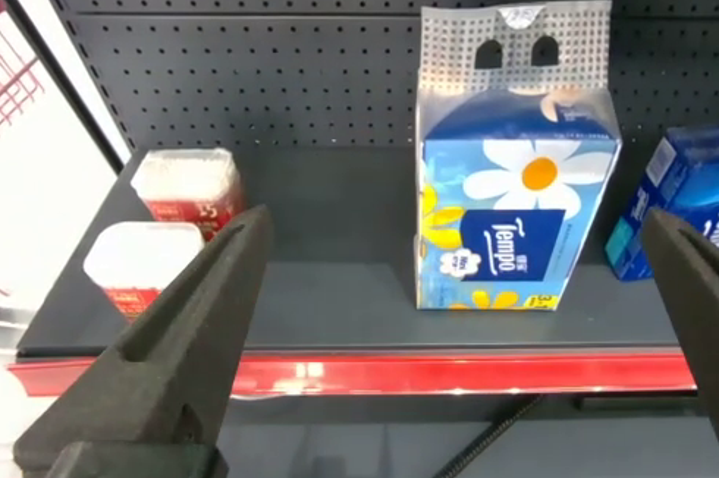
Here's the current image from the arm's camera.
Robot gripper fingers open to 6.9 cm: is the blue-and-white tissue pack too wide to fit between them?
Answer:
Yes.
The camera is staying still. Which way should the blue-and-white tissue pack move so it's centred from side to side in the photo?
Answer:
left
